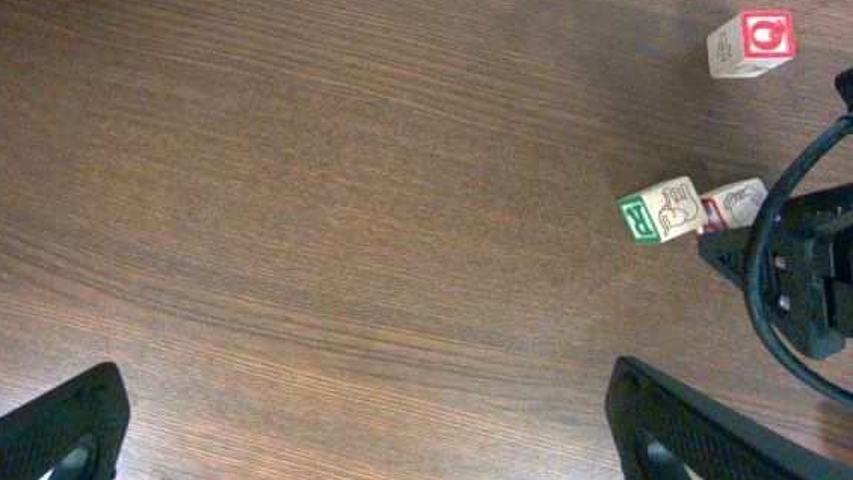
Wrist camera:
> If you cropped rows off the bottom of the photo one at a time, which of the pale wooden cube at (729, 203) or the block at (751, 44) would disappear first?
the pale wooden cube
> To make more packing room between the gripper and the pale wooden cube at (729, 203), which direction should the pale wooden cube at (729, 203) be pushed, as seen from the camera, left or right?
right
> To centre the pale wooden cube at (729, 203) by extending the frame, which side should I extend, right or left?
right
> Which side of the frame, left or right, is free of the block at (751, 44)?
left
